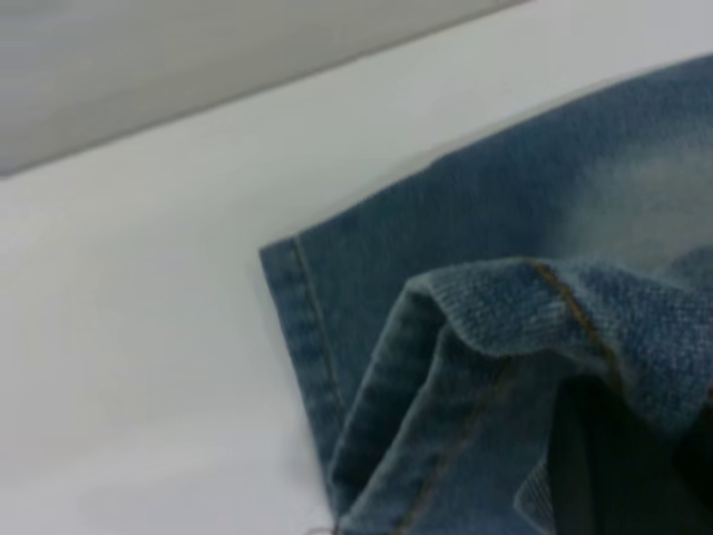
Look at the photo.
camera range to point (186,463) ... 282 millimeters
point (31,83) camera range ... 354 millimeters
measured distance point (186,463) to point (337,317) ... 86 millimeters
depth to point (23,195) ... 325 millimeters
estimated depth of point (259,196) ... 319 millimeters
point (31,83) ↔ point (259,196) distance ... 140 millimeters
